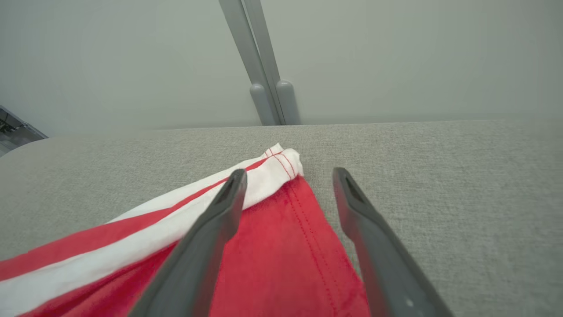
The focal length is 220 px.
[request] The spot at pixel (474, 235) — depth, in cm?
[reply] Its depth is about 12.3 centimetres.
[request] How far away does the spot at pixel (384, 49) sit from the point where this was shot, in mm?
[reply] The depth is 402 millimetres.
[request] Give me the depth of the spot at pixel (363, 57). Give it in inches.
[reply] Estimated at 16.6 inches.
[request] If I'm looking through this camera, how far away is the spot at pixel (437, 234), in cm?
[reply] Roughly 12.8 centimetres from the viewpoint.
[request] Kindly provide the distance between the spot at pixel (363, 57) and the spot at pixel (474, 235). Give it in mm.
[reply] I'd say 386 millimetres.
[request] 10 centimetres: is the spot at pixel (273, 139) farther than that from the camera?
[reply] yes
